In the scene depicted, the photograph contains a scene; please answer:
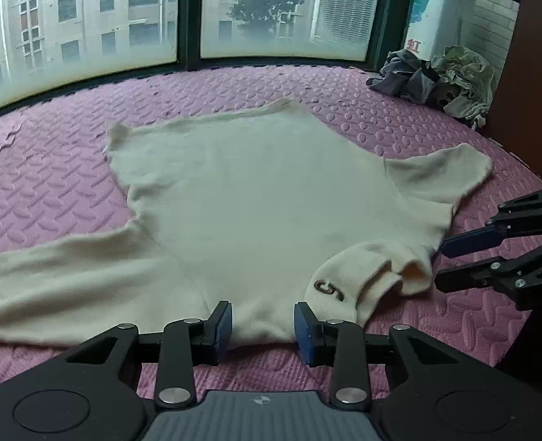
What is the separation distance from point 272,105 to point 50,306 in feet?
1.30

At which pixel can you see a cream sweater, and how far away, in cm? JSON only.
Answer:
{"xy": [262, 193], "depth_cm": 27.5}

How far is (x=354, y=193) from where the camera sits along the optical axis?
11.38 inches

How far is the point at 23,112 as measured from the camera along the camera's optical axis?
44.3 cm

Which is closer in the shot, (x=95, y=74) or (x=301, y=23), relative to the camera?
(x=95, y=74)

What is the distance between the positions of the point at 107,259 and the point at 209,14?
0.67 m

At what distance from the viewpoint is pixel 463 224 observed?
0.917 feet

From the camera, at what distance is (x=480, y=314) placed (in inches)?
7.56

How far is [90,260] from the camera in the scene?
0.633 ft

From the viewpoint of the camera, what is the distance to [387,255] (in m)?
0.21

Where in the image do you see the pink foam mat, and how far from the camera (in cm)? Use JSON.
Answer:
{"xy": [58, 177], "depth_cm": 28.3}

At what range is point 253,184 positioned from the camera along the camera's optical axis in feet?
0.94

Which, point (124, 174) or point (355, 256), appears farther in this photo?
point (124, 174)

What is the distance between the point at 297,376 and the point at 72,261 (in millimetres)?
178

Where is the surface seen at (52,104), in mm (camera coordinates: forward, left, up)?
(460, 438, 243)

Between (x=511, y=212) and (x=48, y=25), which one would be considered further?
(x=48, y=25)

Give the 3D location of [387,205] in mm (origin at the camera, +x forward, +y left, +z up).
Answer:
(278, -112, 15)

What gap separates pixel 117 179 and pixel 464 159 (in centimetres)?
47.4

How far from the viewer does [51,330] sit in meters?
0.15
